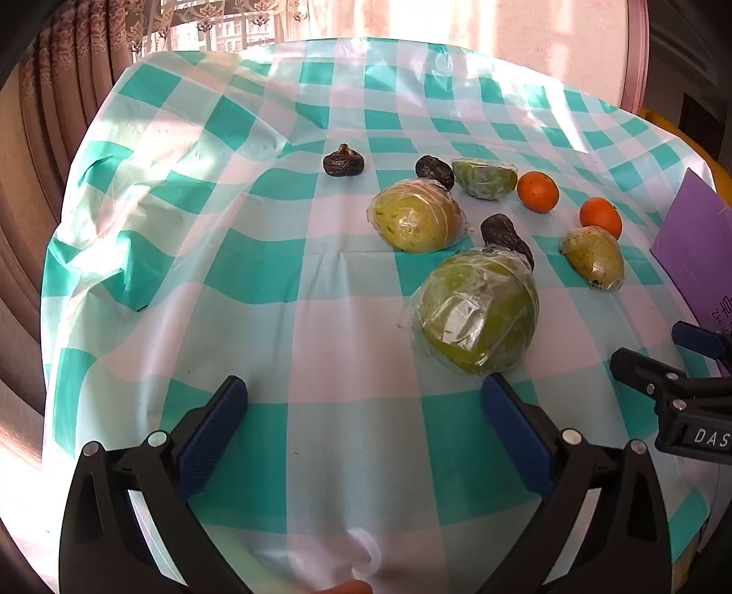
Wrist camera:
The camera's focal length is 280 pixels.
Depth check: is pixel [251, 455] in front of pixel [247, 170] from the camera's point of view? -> Yes.
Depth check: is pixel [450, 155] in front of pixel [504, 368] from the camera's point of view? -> No.
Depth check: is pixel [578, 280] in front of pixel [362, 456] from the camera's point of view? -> No.
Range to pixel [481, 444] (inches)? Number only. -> 3.8
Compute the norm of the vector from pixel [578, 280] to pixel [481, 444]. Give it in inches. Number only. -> 5.6
